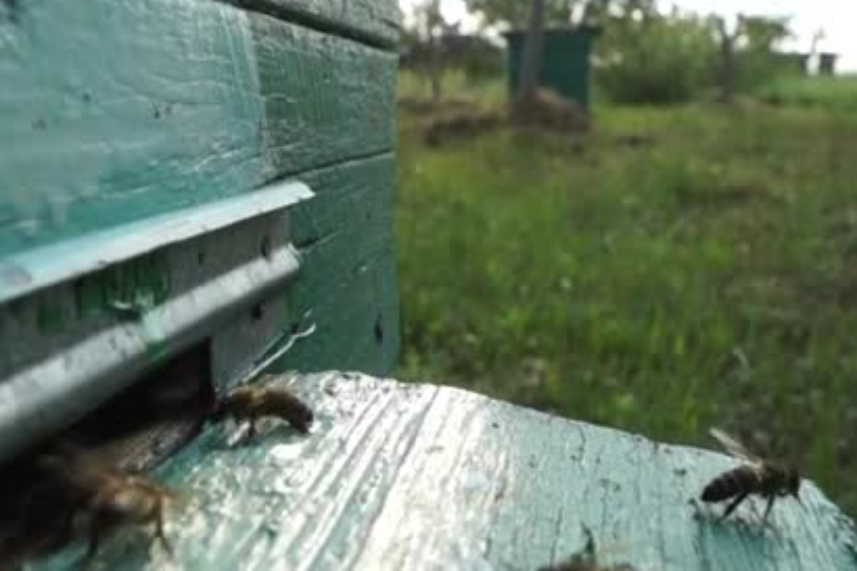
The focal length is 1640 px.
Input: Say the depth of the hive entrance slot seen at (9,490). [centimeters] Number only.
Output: 17.6
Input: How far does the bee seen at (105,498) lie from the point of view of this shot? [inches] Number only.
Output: 6.5
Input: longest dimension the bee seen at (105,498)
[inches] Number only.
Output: 0.5
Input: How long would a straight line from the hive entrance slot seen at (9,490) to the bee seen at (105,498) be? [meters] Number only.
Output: 0.016
